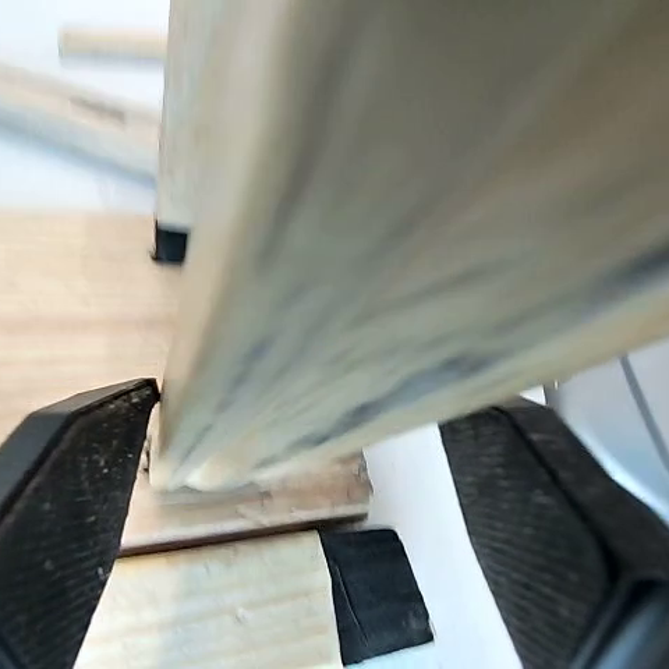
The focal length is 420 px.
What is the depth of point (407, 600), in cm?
12.8
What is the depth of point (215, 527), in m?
0.12
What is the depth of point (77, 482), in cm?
6.7
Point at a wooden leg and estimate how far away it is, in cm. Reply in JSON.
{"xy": [459, 195], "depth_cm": 4.7}
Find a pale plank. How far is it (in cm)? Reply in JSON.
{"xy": [116, 131], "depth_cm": 20.7}
